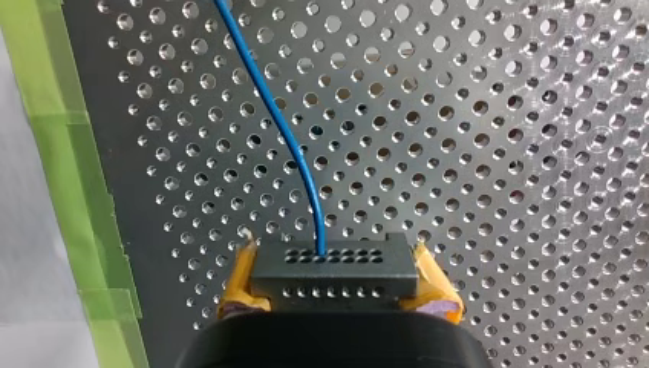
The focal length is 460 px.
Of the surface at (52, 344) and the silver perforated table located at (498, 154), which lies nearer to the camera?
silver perforated table located at (498, 154)
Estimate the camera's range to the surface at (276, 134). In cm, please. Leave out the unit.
29.0
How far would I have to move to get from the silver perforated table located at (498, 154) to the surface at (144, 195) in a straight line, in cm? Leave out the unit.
23.2
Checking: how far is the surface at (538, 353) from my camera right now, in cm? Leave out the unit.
33.9
